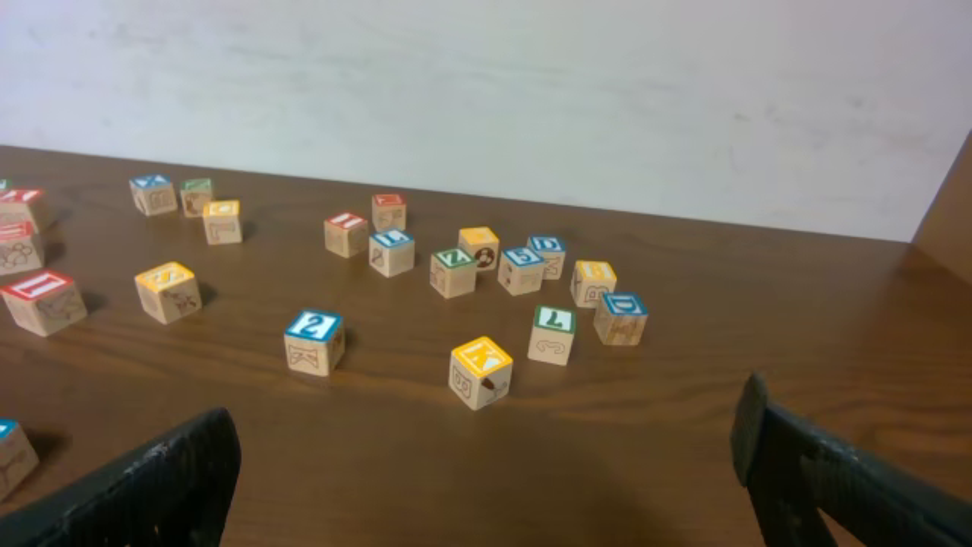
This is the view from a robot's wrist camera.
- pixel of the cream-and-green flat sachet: no cream-and-green flat sachet visible
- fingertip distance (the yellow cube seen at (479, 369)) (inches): 8.6
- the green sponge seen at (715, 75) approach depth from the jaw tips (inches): green sponge not found
